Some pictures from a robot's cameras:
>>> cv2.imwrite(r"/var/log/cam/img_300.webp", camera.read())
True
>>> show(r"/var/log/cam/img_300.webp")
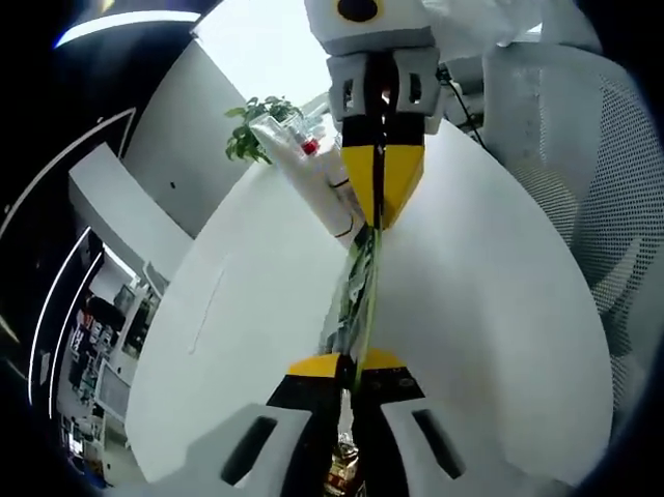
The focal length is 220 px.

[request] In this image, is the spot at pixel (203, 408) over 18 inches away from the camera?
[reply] No
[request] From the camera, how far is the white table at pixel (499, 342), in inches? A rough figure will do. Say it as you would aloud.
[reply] Five inches
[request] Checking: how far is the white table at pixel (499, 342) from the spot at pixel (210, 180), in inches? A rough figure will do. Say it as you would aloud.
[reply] One hundred thirty-eight inches
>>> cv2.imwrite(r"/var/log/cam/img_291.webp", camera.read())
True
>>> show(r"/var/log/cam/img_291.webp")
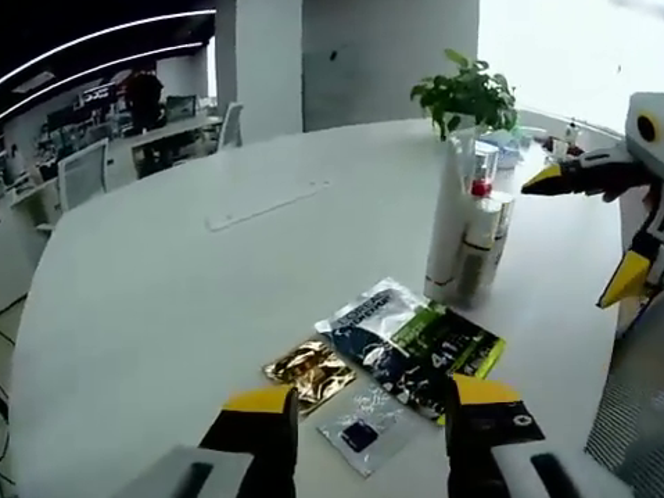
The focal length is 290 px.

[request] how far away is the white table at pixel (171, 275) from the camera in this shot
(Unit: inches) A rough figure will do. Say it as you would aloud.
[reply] Fifteen inches
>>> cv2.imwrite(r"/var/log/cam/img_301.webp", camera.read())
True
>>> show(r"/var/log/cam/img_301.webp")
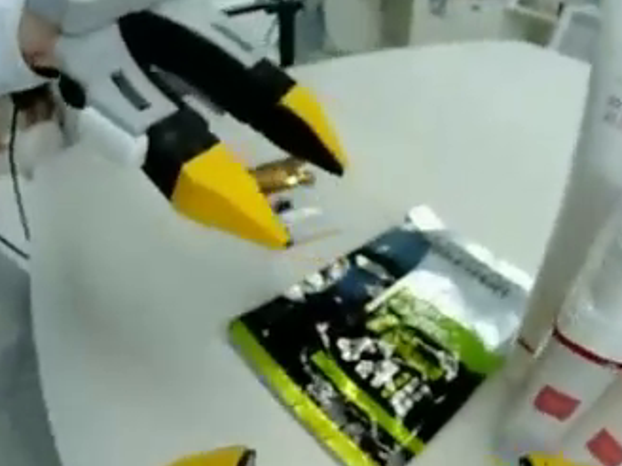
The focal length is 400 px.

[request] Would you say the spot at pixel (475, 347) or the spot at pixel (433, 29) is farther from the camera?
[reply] The spot at pixel (433, 29)
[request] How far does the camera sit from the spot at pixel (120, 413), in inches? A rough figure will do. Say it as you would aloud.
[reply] Seven inches
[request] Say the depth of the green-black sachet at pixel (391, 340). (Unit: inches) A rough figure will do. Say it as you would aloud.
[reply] Eight inches
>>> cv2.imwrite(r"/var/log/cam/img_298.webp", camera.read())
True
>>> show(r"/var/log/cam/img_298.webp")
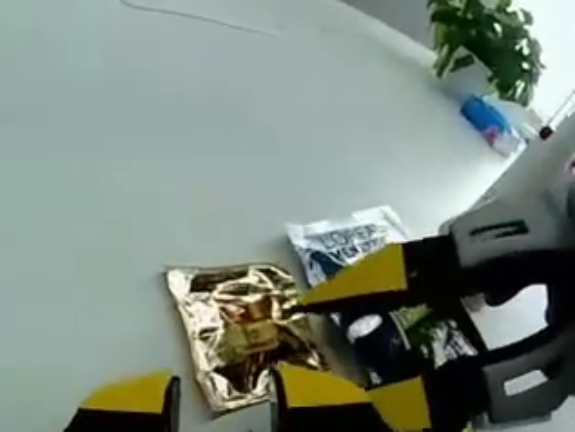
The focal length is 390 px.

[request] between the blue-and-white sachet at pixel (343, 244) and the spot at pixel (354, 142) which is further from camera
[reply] The spot at pixel (354, 142)
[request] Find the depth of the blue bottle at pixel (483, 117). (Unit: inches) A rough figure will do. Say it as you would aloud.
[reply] Thirty inches
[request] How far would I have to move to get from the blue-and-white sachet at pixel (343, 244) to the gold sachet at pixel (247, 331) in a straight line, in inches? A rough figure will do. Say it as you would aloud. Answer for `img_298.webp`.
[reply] Four inches
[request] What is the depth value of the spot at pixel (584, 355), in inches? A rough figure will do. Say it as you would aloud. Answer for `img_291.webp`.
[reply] Eight inches
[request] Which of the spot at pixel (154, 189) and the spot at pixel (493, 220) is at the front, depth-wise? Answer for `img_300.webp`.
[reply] The spot at pixel (493, 220)
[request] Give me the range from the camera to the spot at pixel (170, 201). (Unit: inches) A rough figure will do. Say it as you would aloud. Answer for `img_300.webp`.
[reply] Ninety-one inches
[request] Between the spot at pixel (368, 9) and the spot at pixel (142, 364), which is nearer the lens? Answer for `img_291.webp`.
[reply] The spot at pixel (142, 364)
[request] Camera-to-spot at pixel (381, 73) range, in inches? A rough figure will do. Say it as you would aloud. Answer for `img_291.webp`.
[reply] One hundred four inches
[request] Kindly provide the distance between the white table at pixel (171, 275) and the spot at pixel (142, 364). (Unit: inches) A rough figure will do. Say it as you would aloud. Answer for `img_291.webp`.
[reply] Six inches
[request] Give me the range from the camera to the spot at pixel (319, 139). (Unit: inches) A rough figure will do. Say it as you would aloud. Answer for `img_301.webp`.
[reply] Seven inches
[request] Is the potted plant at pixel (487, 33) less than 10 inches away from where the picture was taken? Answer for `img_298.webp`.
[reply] No
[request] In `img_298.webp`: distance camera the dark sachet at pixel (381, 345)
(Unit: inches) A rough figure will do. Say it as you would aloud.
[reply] Seven inches
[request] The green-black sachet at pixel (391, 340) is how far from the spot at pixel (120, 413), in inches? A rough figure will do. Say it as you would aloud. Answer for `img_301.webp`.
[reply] Six inches
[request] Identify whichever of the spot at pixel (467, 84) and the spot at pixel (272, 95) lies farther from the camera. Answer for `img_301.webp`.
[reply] The spot at pixel (467, 84)
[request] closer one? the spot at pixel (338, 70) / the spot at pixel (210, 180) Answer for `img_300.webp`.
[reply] The spot at pixel (338, 70)
